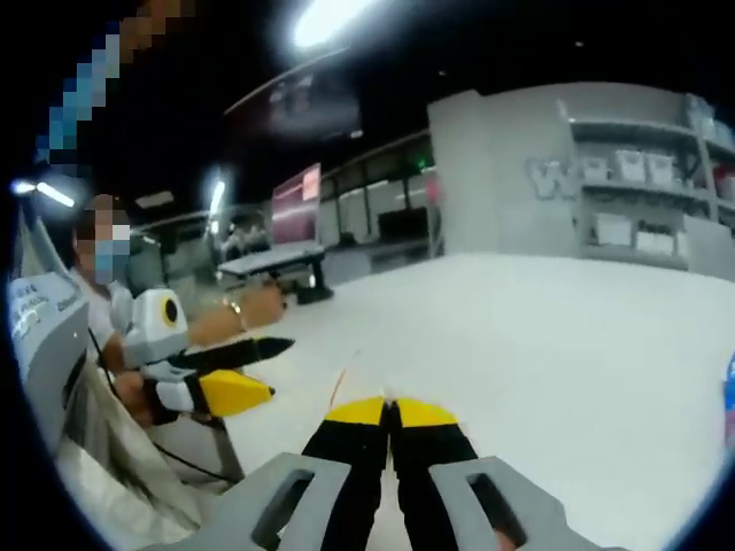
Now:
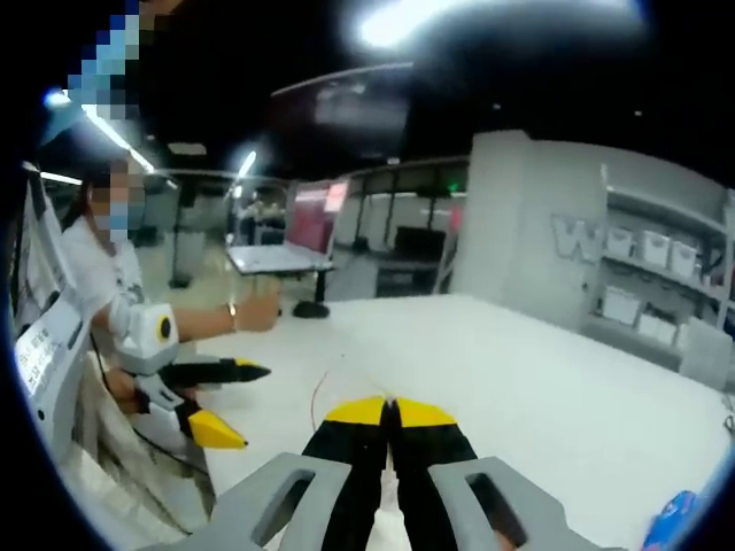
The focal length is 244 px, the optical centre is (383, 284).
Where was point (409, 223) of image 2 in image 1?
[388, 208]
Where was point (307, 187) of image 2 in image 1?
[280, 189]
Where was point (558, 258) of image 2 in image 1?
[541, 201]
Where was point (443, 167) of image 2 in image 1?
[408, 146]
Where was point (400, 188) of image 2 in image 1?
[370, 180]
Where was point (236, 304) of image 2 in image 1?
[239, 304]
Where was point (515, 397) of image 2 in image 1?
[539, 314]
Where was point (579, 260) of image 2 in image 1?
[561, 197]
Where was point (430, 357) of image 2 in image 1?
[443, 303]
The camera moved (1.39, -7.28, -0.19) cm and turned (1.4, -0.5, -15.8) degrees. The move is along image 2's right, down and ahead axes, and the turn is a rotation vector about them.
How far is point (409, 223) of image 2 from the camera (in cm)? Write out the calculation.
Same point in image 1: (388, 208)
Lens distortion: small
Corrected for the turn = (388, 208) rotated by (-1.4, 0.5, 15.8) degrees = (410, 219)
Disparity in y = 219 - 223 = -4 px, too small to triangulate
Estimated depth ≈ 390.4 cm
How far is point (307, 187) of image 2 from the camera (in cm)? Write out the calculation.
Same point in image 1: (280, 189)
Lens distortion: too large to triangulate
Estimated depth ≈ 81.3 cm
